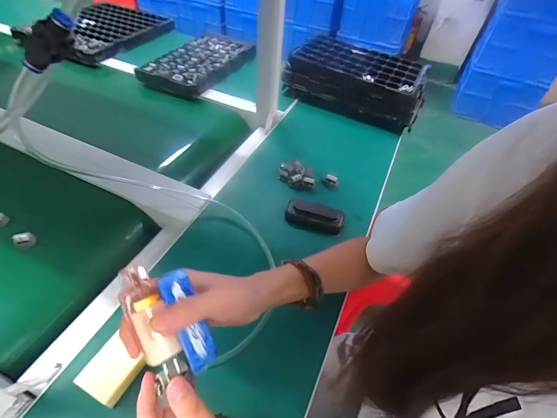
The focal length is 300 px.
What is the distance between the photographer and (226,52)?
1004mm

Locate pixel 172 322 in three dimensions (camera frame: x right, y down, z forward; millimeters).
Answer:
(-76, 82, 218)

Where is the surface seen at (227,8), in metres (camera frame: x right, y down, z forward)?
(-0.408, -1.610, 2.431)

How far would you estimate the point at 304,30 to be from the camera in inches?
97.76

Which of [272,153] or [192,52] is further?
[192,52]

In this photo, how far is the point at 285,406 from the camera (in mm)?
384

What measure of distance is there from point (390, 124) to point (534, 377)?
2.269 feet

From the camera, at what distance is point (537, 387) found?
7.36 inches

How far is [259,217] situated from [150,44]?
2.612 ft

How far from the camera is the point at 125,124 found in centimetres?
82.7

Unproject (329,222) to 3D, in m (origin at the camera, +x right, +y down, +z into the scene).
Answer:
(0.093, 0.024, 0.550)

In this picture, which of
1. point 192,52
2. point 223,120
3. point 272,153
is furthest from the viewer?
point 192,52

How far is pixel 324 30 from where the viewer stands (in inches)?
93.59

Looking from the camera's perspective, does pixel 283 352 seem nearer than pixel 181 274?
No

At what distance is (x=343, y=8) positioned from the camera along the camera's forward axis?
2262mm

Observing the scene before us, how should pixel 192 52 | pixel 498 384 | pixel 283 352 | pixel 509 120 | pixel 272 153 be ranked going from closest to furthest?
1. pixel 498 384
2. pixel 283 352
3. pixel 272 153
4. pixel 192 52
5. pixel 509 120

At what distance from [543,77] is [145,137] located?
250.2 cm

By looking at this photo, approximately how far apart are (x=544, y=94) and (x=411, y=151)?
103.9 centimetres

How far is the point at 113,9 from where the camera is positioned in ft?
3.893

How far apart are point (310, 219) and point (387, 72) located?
1.734 ft

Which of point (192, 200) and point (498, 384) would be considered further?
point (192, 200)

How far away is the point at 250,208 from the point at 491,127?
2.301m

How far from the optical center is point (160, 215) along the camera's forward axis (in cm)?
57.3
